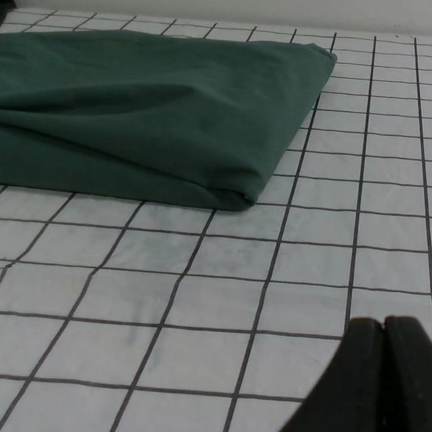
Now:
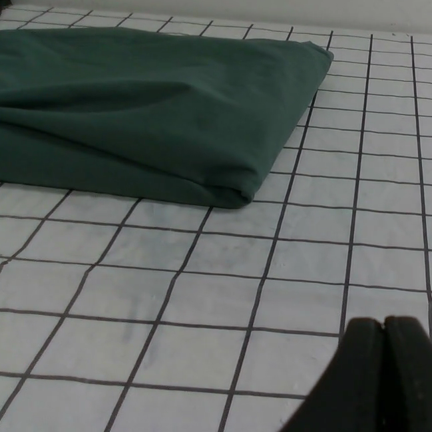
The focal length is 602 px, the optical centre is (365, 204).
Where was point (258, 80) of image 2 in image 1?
[262, 83]
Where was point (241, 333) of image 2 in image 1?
[245, 336]
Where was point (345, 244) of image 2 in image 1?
[348, 247]
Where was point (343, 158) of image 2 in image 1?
[347, 160]
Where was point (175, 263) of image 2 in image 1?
[179, 266]
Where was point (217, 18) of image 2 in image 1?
[221, 20]
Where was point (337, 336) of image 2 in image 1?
[340, 339]
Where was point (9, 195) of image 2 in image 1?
[13, 198]
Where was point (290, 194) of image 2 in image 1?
[293, 197]
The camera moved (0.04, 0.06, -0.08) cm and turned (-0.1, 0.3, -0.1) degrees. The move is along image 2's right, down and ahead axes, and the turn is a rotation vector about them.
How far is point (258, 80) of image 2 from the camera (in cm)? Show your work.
Match in image 1: (262, 83)
Lens distortion: small
With the camera's turn undone = (262, 83) rotated by (0.1, -0.3, 0.1) degrees = (259, 82)
Parallax in y = 82 - 80 = 2 px, too small to triangulate
Estimated depth ≈ 47.0 cm
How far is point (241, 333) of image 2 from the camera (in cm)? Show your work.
Match in image 1: (245, 336)
Lens distortion: small
With the camera's turn undone = (245, 336) rotated by (0.1, -0.3, 0.1) degrees = (242, 335)
Parallax in y = 335 - 333 = 2 px, too small to triangulate
Estimated depth ≈ 31.0 cm
